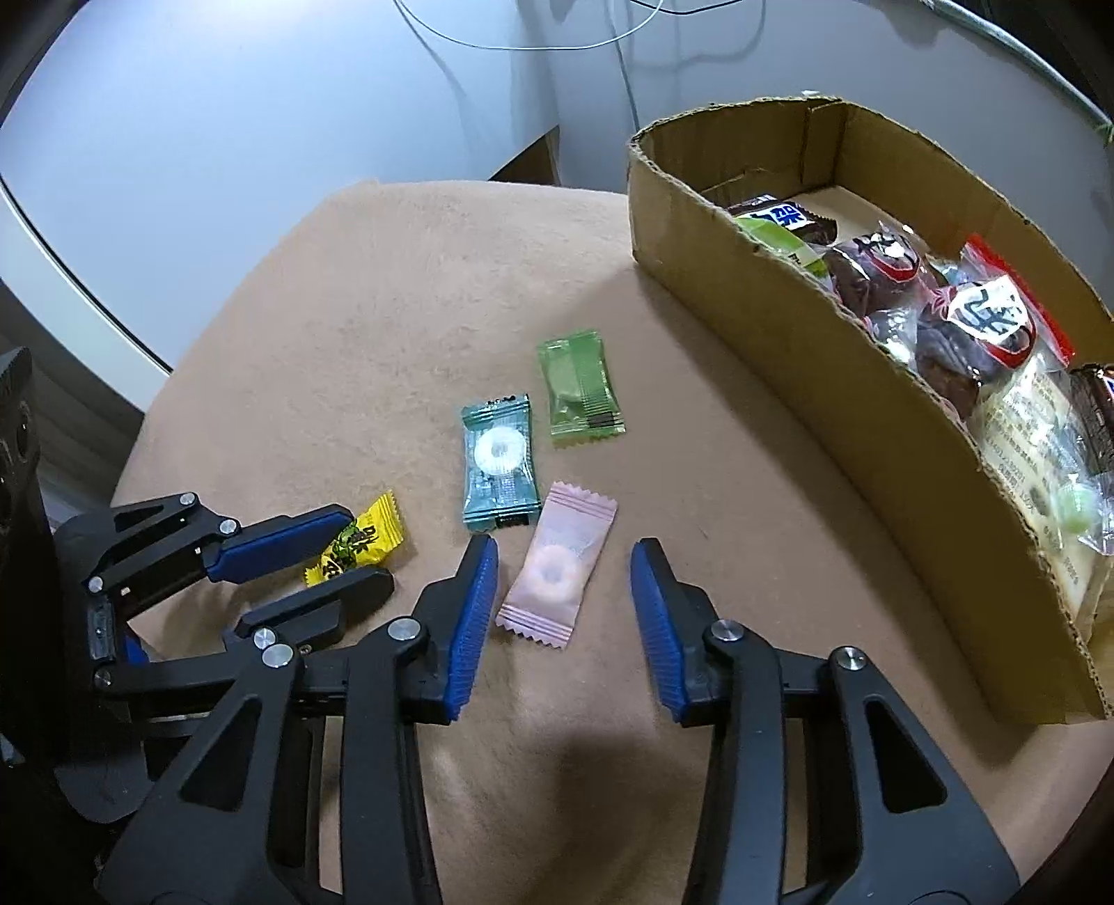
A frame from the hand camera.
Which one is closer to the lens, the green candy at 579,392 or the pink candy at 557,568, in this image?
pink candy

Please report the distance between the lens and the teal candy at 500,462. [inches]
5.5

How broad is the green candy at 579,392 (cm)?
2.2

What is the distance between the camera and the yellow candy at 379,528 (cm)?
13.5

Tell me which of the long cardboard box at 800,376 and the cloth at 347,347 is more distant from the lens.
cloth

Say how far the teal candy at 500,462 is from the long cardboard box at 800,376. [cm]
9.9

